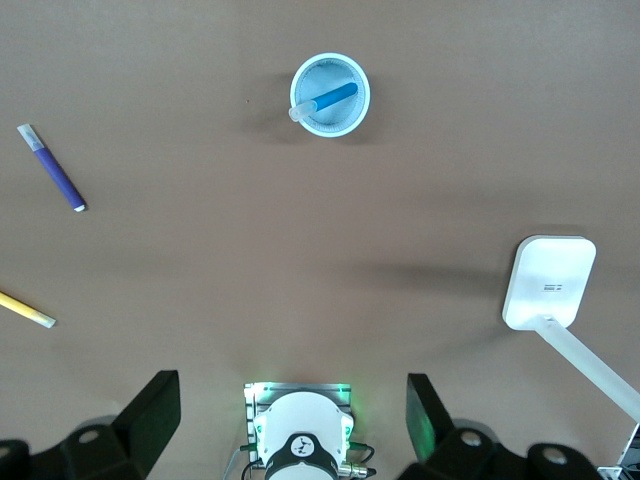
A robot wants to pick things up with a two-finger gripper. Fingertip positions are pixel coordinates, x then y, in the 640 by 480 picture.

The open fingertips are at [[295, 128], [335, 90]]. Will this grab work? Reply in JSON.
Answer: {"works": true}

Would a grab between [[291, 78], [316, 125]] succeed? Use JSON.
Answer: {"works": false, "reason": "finger_hits_object"}

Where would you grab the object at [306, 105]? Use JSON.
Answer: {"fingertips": [[286, 112], [359, 129]]}

